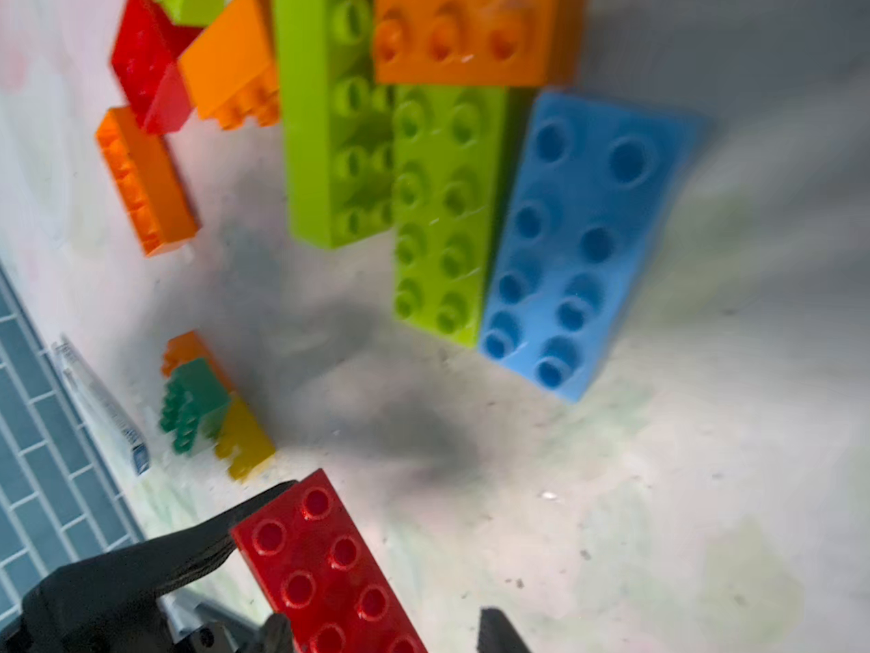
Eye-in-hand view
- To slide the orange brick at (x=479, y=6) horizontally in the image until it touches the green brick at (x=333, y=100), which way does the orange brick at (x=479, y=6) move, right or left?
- Left.
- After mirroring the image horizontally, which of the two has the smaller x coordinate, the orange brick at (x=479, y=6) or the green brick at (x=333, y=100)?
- The orange brick.
